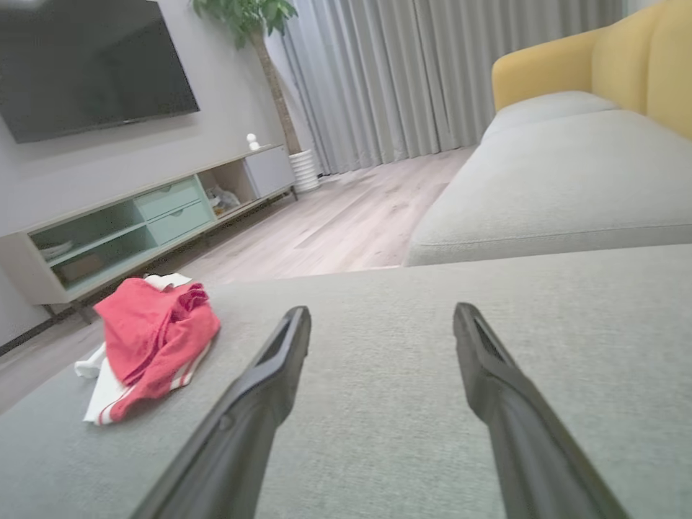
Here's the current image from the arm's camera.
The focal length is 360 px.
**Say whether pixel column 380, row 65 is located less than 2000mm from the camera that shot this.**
No

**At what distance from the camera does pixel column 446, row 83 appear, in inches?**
129.8in or so.

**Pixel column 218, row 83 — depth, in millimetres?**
About 3027mm from the camera.

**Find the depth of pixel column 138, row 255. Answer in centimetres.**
Pixel column 138, row 255 sits about 215.1cm away.

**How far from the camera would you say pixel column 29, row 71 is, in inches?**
Close to 72.5in.

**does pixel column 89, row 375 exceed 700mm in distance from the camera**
No

